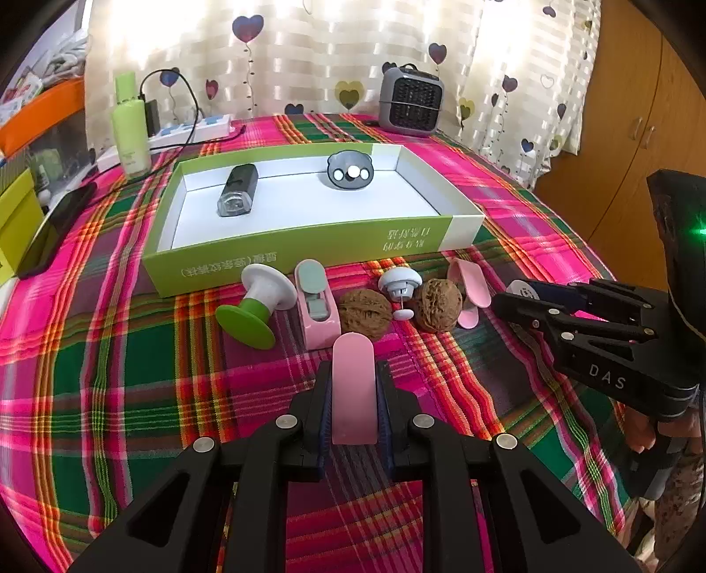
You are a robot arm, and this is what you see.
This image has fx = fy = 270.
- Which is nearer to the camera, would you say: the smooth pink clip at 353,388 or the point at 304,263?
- the smooth pink clip at 353,388
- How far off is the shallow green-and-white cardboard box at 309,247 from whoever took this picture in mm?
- 158 mm
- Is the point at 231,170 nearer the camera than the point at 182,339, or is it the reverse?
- the point at 182,339
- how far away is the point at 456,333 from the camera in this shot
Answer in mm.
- 157 mm
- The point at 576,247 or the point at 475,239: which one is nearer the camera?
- the point at 475,239
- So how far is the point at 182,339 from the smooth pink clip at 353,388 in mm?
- 100 mm
